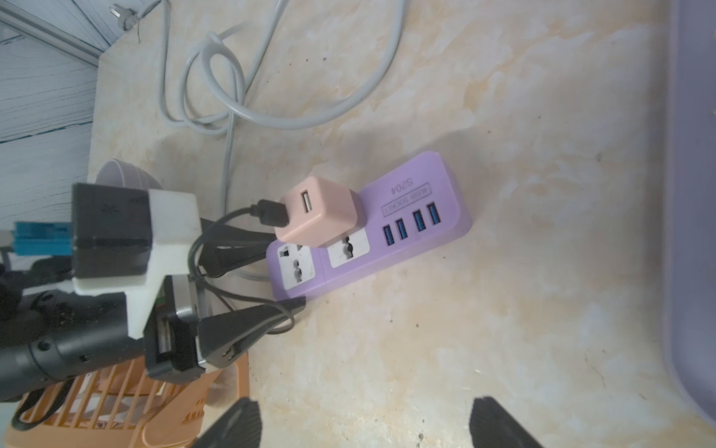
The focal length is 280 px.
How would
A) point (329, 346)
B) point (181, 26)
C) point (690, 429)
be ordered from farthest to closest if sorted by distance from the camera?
point (181, 26) → point (329, 346) → point (690, 429)

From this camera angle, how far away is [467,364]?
172 millimetres

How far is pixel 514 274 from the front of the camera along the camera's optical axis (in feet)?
0.539

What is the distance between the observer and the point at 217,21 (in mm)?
380

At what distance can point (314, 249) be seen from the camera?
20.4 cm

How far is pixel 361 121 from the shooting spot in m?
0.237

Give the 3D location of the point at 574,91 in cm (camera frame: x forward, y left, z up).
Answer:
(16.0, -12.4, 7.0)

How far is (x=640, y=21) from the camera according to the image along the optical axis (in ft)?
0.485

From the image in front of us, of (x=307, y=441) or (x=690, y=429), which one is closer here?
(x=690, y=429)

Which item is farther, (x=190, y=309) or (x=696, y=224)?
(x=190, y=309)

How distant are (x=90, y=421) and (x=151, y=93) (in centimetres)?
44.1

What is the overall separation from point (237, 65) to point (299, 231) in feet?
0.775

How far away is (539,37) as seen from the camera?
0.173 metres

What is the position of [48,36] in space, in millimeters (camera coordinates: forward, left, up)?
(561, 584, 328)

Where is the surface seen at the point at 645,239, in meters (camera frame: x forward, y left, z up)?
(0.136, -0.144, -0.007)

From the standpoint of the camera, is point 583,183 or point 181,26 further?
point 181,26

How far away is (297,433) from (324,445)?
1.15 inches

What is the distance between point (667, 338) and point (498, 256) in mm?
80

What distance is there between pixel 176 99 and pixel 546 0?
1.480 feet

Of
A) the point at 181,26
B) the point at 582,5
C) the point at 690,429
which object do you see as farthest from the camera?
the point at 181,26

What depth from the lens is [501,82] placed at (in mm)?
182

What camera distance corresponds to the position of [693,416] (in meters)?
0.119

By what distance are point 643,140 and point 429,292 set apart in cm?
13.7
